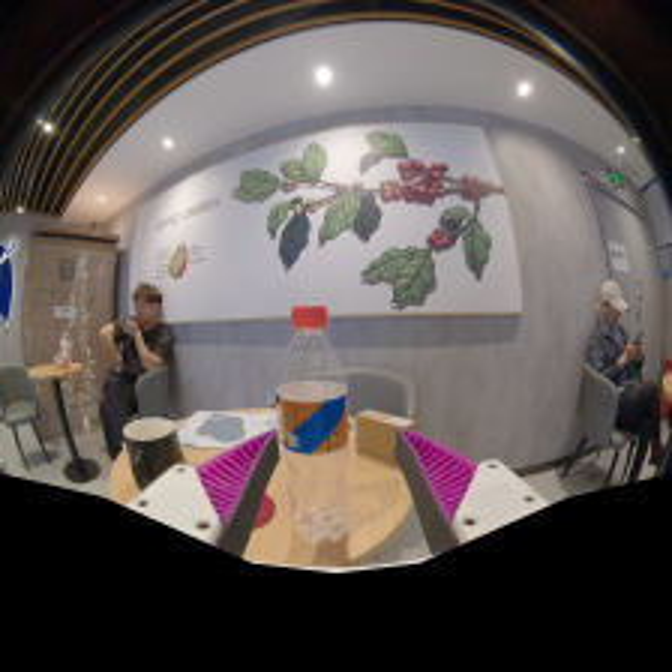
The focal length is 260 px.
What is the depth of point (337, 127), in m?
1.299
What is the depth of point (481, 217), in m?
1.155
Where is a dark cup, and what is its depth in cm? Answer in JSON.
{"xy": [151, 445], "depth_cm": 25.2}
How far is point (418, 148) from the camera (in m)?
1.191
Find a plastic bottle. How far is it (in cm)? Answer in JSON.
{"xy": [310, 382], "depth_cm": 20.4}
